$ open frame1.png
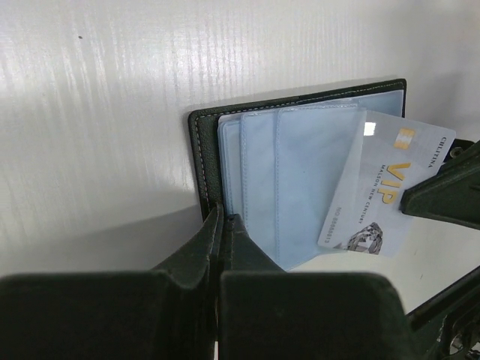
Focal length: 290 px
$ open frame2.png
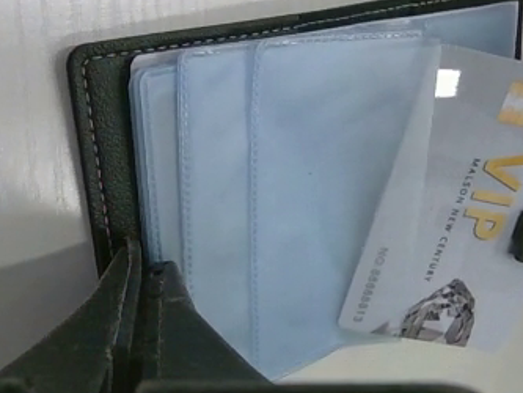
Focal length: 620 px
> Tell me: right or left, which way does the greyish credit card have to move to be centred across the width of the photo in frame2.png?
left
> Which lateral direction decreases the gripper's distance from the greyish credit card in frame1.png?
right
